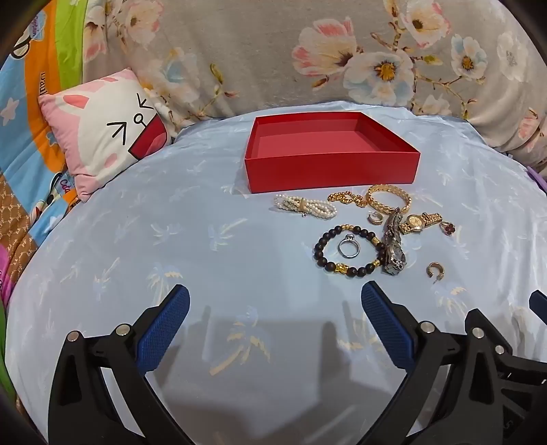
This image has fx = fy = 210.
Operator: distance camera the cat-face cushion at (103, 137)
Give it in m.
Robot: ~0.356 m
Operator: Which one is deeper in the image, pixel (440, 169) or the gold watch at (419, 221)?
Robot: pixel (440, 169)
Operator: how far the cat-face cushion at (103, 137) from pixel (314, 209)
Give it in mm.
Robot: ~518 mm
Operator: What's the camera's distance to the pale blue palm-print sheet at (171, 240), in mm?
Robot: ~218 mm
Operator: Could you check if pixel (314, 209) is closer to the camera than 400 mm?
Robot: yes
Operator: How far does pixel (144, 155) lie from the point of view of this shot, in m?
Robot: ~0.491 m
